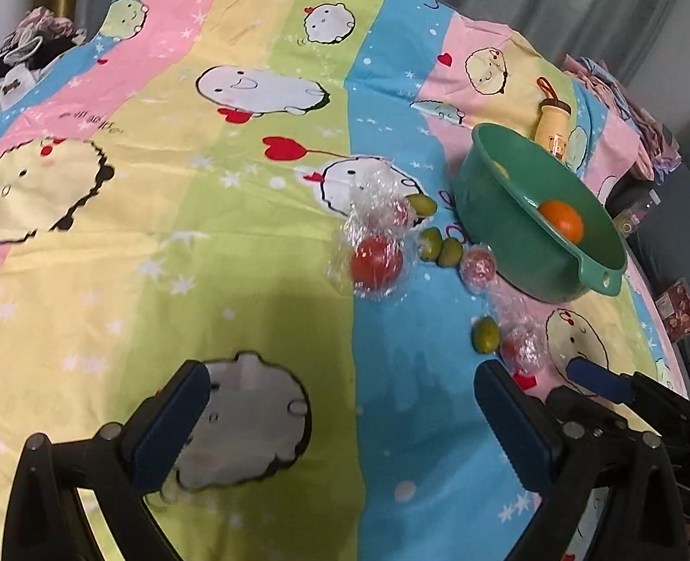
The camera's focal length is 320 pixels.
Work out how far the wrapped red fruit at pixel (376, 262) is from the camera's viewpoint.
~19.0 centimetres

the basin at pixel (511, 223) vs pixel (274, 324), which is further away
the basin at pixel (511, 223)

